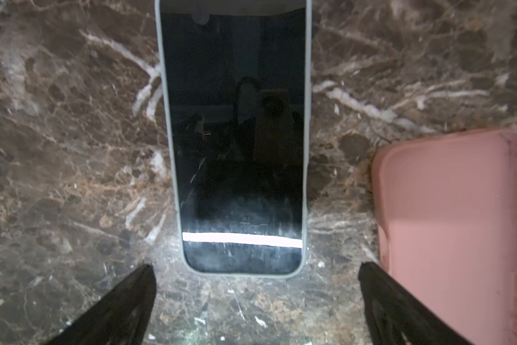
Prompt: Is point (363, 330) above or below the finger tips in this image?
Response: In the image, point (363, 330) is below the finger tips.

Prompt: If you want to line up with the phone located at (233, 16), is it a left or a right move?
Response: Looks like left.

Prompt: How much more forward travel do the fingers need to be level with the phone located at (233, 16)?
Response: 5.7 centimeters.

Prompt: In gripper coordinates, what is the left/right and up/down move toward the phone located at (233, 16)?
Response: Shift 1.2 centimeters to the left and 9.8 centimeters up.

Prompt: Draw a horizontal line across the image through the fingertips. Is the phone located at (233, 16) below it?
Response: No.

